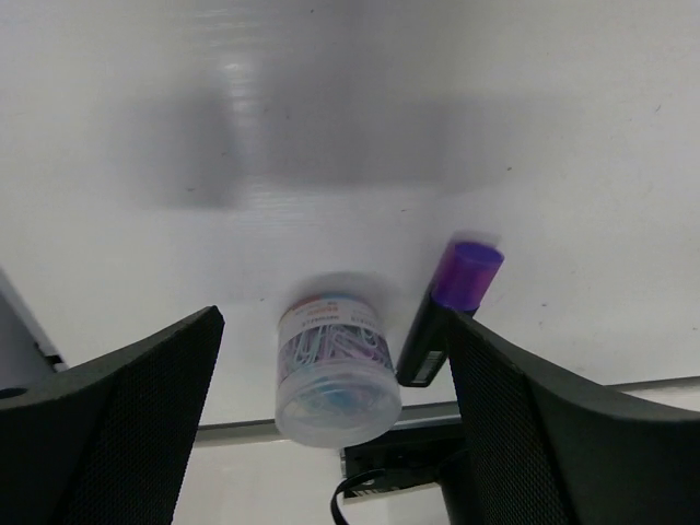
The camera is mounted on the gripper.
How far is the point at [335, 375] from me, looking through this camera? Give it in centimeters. Close to 18.5 cm.
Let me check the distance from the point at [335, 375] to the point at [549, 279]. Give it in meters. 0.131 m
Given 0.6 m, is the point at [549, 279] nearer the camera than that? yes
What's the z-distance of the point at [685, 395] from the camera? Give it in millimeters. Depth: 322 mm.
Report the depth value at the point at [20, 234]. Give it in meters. I'd say 0.180 m.
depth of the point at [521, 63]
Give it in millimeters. That's 157 mm.
